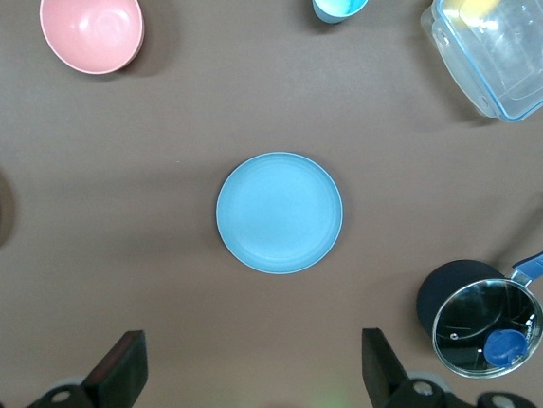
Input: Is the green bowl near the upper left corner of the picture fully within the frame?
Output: The bowl is pink, not green, and its top is cut off.
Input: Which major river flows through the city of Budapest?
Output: The Danube
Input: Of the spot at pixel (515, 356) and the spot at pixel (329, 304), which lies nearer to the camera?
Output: The spot at pixel (515, 356)
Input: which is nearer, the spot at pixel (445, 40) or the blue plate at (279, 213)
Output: The spot at pixel (445, 40)
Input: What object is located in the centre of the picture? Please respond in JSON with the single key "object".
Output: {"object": "plate"}
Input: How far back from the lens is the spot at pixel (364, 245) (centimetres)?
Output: Approx. 61.1 centimeters
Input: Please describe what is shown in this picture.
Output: The picture shows a grey-brown surface viewed from above, with a blue plate in the middle surrounded by a pink bowl, a light blue cup, a clear container and a dark pot with a glass lid, while black gripper fingers appear at the bottom edge.
